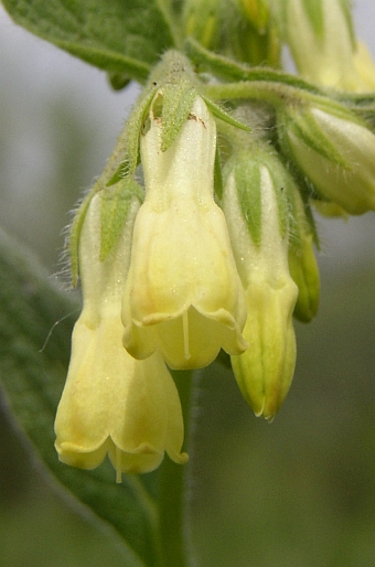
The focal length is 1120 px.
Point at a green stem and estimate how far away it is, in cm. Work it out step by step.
Pixel: (177, 490)
Endpoints: (170, 565), (183, 373)
Size in pixels = √((183 - 170)² + (565 - 373)²) = 192 px
True size ≈ 1.4 cm
Distance = focal length × true size / size in pixels = 1120 × 1.4 / 192 = 8.2 cm
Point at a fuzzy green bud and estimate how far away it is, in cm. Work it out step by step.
Pixel: (263, 279)
Endpoints: (249, 153), (271, 418)
Size in pixels = √((271 - 249)² + (418 - 153)²) = 266 px
True size ≈ 1.6 cm
Distance = focal length × true size / size in pixels = 1120 × 1.6 / 266 = 6.7 cm
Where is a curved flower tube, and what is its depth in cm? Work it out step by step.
Pixel: (113, 374)
Endpoints: (95, 195), (119, 480)
Size in pixels = √((119 - 95)² + (480 - 195)²) = 286 px
True size ≈ 1.6 cm
Distance = focal length × true size / size in pixels = 1120 × 1.6 / 286 = 6.3 cm
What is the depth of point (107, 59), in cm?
8.4
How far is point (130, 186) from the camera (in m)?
0.069
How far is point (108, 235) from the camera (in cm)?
6.9
